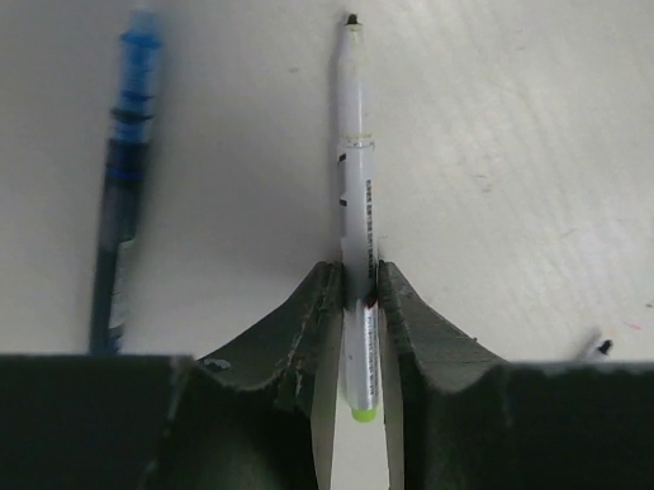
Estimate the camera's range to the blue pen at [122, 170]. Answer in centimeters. 12.2 cm
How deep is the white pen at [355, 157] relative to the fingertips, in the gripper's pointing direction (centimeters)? 1.5 cm
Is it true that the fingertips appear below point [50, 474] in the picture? No
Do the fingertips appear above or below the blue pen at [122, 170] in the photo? Below
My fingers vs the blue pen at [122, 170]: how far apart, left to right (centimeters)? Left: 5.9 cm
